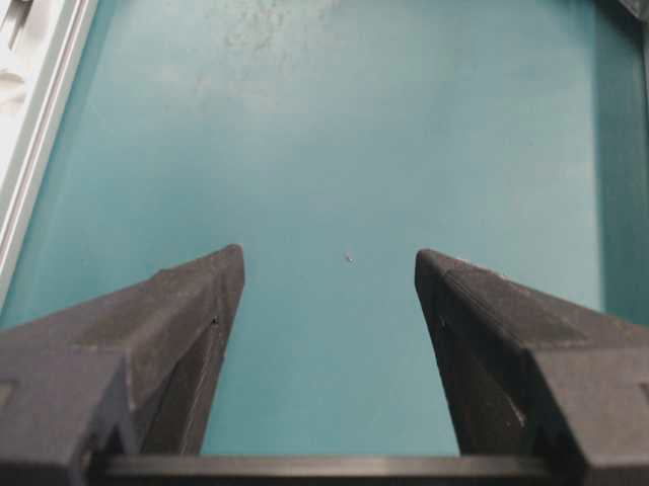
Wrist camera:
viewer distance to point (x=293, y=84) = 0.265 m
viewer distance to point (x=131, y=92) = 0.257 m
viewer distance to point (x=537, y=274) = 0.244 m
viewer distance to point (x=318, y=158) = 0.254 m
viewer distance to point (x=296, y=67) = 0.267 m
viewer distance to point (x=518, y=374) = 0.099 m
